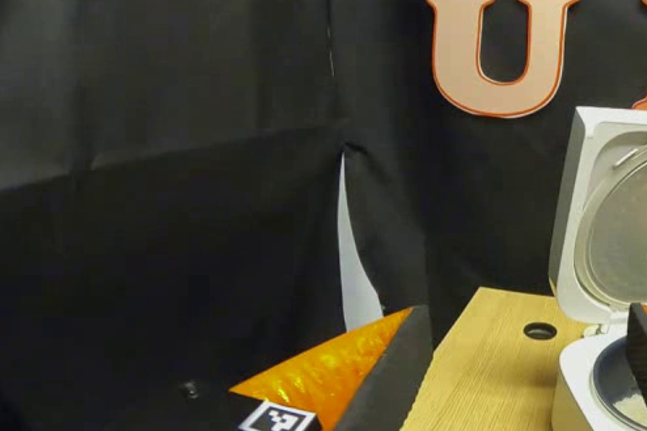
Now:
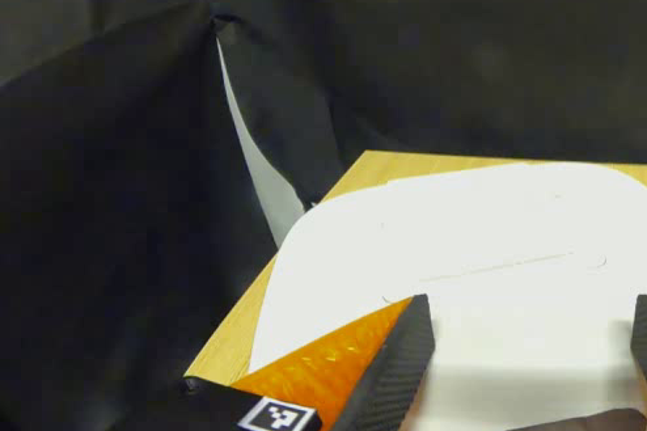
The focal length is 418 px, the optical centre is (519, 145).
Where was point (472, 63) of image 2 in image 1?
hidden
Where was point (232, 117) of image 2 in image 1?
[338, 238]
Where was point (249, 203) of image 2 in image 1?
[335, 316]
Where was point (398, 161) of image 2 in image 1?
[511, 300]
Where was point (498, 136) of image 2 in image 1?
hidden
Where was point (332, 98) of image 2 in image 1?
[428, 238]
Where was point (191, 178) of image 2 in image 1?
[298, 283]
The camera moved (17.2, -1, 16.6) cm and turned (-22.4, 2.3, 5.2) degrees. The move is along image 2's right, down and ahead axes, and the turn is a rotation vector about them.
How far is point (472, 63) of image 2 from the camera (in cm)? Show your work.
Match in image 1: hidden, so can't triangulate
Depth: about 66.6 cm
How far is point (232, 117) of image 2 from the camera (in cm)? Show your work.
Match in image 1: (338, 238)
Lens distortion: too large to triangulate
Depth: about 76.1 cm
